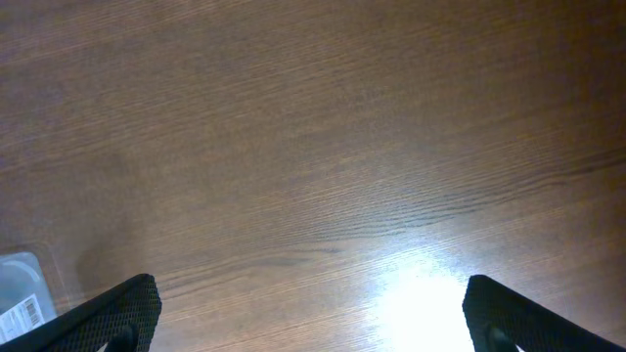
How far ahead of the fingertips is the barcode label at pixel <22, 318>, measured along the gripper's pointing direction?
=> 14.1 centimeters
how far left right up down to get on the barcode label at pixel <22, 318>
=> 27.2 centimeters to the left; 17.6 centimeters down
